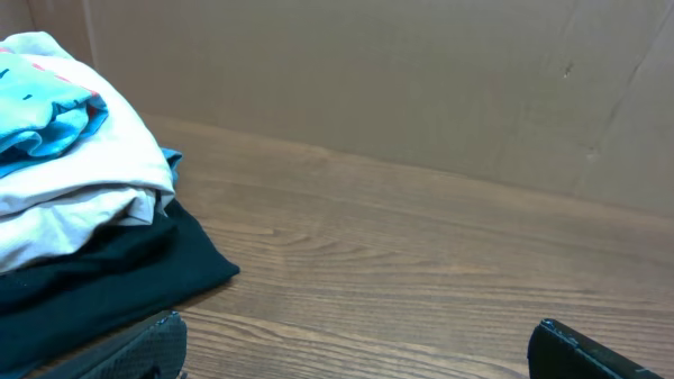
Relative to the black fabric at (81, 301), is steering to the right a move toward or away from it?

away from

Pushing the black fabric at (81, 301) rightward: does that bring it nearer the image centre?

yes

